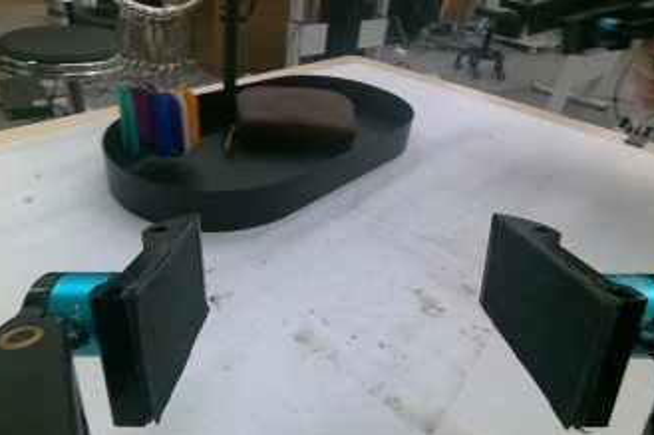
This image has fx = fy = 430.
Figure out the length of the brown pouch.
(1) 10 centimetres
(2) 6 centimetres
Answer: (1)
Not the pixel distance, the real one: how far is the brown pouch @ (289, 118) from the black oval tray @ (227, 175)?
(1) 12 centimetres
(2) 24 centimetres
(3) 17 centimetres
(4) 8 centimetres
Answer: (4)
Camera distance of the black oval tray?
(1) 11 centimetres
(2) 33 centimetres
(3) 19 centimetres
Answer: (2)
